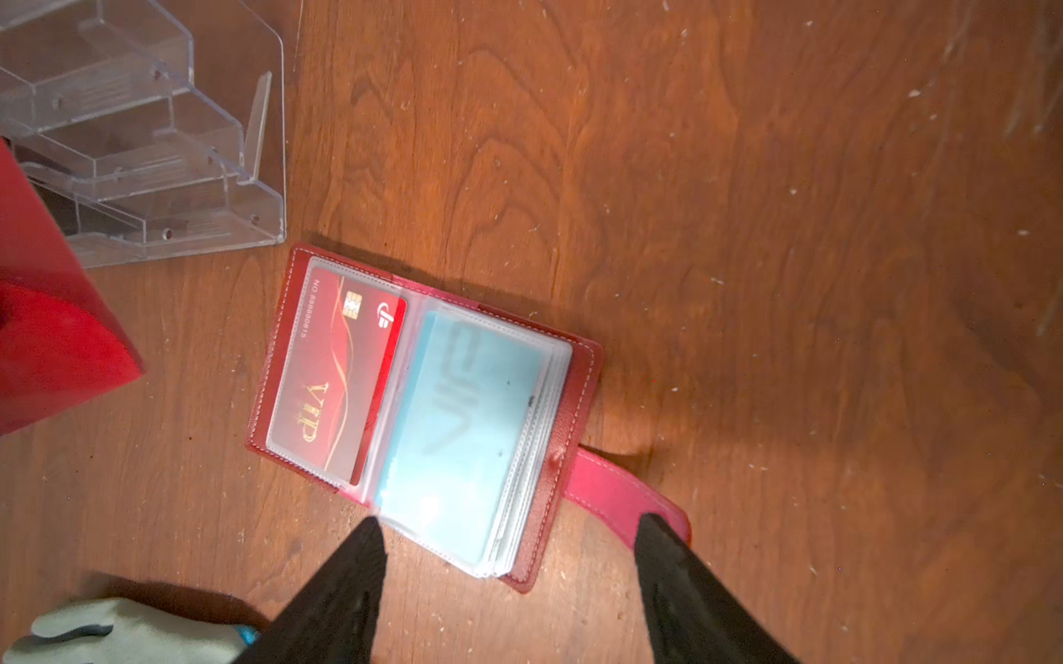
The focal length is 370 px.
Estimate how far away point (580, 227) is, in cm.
16.0
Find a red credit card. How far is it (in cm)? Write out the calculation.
Location: (349, 321)
Edge pixels: (310, 471), (360, 275)
Size in the image = sqrt((360 - 310)**2 + (471 - 275)**2) = 202 px
Physical size ~ 9.3 cm
Depth = focal length * physical size / size in the image = 370 * 9.3 / 202 = 17.0 cm
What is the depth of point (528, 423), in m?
0.147
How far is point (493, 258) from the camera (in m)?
0.169
